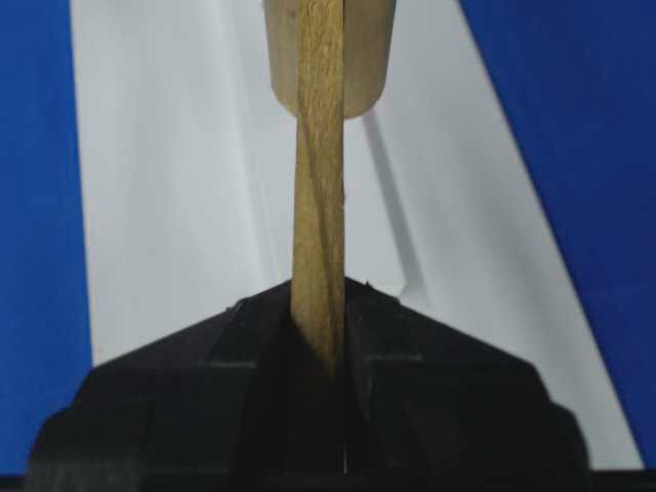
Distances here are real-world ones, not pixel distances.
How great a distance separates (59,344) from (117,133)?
11.1 cm

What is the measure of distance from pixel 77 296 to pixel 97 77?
12.4 cm

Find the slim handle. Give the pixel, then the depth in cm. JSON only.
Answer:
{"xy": [319, 153], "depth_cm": 13.0}

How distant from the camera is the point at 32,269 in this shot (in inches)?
11.94

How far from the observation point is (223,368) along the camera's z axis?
8.2cm

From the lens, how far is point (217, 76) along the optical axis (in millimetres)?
356

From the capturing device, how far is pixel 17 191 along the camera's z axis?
0.320m

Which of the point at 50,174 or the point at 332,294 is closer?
the point at 332,294

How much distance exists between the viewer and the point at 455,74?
14.47 inches

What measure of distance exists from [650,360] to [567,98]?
0.496 feet

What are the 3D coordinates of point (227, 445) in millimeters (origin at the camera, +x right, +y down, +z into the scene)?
(-10, 19, 66)

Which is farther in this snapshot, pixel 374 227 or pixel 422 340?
pixel 374 227

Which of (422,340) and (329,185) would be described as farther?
(329,185)

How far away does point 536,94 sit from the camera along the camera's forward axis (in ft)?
1.217

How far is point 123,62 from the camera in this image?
0.356m

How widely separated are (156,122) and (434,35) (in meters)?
0.164

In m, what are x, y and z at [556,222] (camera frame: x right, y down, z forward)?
(0.117, -0.017, 0.336)

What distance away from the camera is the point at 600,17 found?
40.1cm
